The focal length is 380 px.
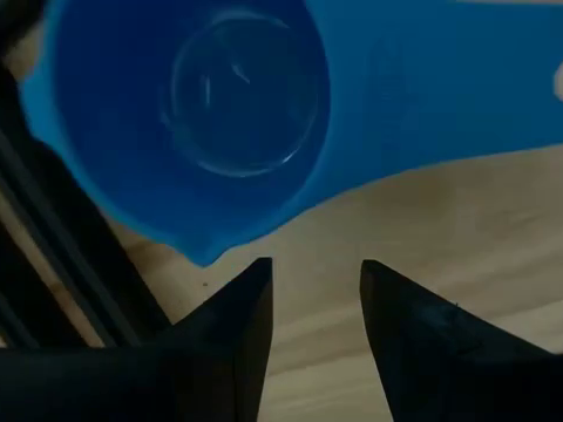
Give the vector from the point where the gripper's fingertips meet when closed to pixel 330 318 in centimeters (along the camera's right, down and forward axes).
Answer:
(0.7, 2.4, 4.6)

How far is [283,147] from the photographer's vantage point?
0.13 meters

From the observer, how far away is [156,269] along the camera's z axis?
6.63 inches

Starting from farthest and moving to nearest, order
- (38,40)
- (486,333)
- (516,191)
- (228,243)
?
(38,40) → (516,191) → (228,243) → (486,333)

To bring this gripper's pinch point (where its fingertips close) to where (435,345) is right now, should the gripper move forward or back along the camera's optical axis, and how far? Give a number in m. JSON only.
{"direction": "back", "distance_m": 0.043}

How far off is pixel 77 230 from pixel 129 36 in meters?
0.09

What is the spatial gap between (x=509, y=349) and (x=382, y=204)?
0.08 meters

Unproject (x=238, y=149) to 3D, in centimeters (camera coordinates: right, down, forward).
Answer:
(-1.5, -2.2, 13.8)

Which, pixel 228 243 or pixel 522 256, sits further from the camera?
pixel 522 256

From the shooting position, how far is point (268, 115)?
0.432ft

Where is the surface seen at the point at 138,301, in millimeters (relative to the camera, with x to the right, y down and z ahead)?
(-63, 40, 169)

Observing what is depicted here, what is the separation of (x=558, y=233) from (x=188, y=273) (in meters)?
0.14

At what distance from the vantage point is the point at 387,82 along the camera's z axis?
78 mm

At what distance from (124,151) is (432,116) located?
89 mm

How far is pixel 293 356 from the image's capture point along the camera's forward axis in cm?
16.6

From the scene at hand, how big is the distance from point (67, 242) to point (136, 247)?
27 millimetres

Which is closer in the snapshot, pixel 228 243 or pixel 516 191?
pixel 228 243

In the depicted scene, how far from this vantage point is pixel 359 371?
0.16m

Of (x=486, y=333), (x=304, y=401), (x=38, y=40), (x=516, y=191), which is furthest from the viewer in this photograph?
(x=304, y=401)

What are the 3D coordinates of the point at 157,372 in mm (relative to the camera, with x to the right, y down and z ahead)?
(-11, 15, 35)

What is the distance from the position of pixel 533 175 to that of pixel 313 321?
96 millimetres

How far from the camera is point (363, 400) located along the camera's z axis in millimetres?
164

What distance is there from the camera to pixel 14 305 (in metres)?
0.18

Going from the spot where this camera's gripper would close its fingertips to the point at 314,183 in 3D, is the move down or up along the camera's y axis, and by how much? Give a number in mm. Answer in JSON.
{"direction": "up", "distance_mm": 26}

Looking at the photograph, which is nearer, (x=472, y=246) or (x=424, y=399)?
(x=424, y=399)

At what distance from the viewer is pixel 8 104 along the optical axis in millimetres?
152

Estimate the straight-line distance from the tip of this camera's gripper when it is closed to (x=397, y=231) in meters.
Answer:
0.04
